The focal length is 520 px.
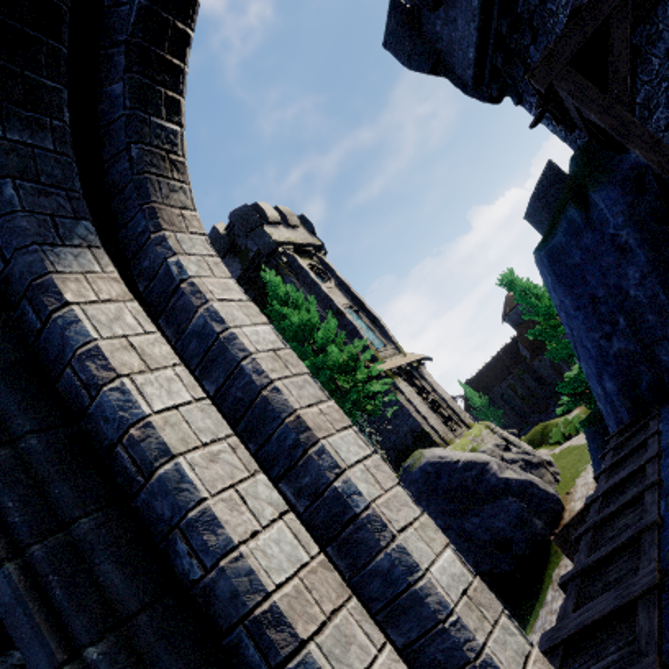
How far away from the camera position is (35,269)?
3.92ft

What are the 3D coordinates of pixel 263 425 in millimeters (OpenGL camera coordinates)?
(-174, -229, -1337)

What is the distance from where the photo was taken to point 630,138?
7.21 m

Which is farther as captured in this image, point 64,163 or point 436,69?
point 436,69

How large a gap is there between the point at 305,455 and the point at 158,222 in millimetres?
770

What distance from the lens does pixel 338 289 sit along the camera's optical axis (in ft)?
119

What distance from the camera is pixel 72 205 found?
4.41 feet

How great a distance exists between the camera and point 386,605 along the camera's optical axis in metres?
1.19

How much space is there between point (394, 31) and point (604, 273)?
9817mm

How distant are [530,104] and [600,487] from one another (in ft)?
33.6

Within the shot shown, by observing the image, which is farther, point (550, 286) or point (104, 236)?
point (550, 286)

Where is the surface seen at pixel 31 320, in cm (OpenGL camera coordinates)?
(-65, 3, -119)

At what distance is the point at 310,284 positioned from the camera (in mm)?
34168

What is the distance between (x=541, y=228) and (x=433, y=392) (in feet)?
62.6

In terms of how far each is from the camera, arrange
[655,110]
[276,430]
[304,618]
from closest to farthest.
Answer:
[304,618] → [276,430] → [655,110]

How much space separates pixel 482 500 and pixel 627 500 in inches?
767

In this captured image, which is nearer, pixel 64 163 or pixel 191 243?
pixel 64 163

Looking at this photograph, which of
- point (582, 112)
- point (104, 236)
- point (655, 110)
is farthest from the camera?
point (655, 110)

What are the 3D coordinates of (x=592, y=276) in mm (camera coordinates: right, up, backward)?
(4652, 1039, -9066)

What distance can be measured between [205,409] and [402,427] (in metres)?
29.9

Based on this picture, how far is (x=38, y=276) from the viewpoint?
3.90 feet

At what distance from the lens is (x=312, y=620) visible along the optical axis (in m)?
0.95

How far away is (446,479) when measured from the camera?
23.7 meters
